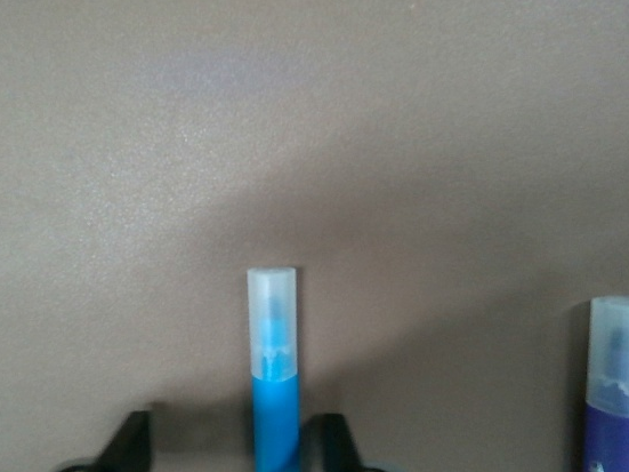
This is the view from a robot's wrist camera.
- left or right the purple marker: Right.
